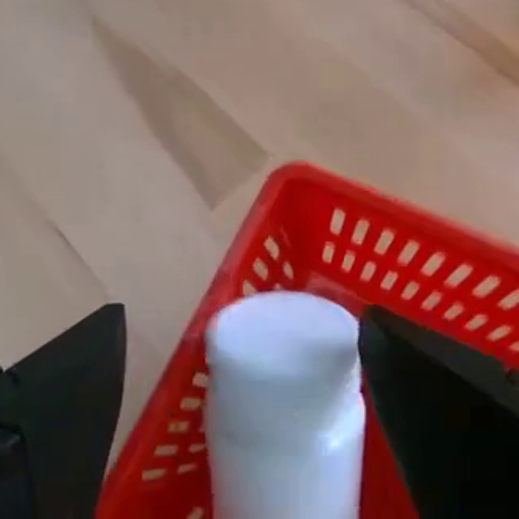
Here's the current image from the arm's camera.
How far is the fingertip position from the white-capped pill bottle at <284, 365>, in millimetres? ~12 mm
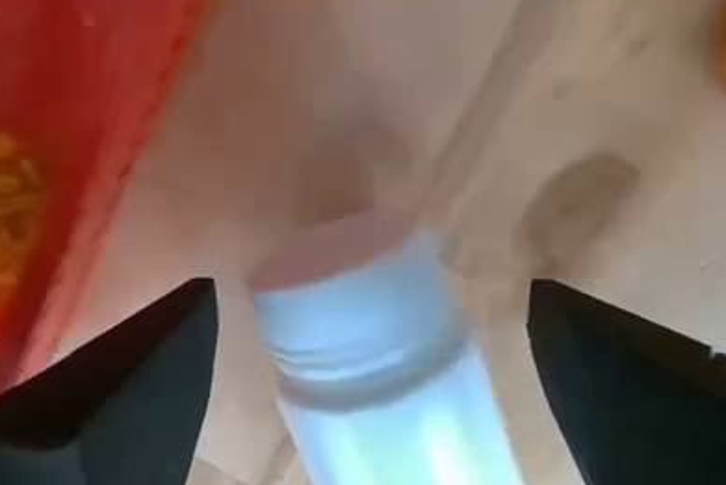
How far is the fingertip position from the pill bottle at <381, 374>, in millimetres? ~14 mm
